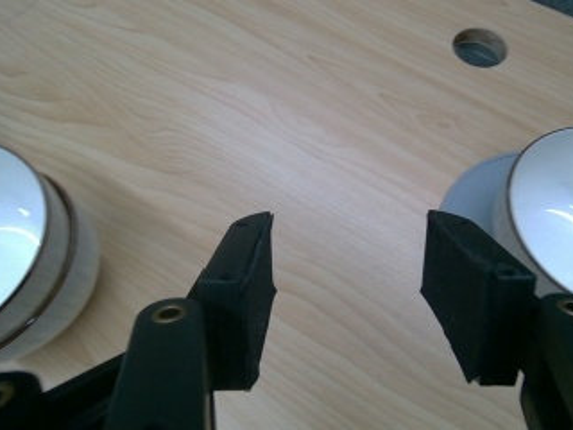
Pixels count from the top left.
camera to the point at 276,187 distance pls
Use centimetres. about 30.4 cm
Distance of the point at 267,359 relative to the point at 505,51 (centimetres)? about 33.6 cm
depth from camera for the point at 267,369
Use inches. about 9.9 in
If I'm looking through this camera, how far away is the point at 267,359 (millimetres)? about 255 mm
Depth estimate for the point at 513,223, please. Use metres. about 0.202 m
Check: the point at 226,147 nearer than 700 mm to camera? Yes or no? yes
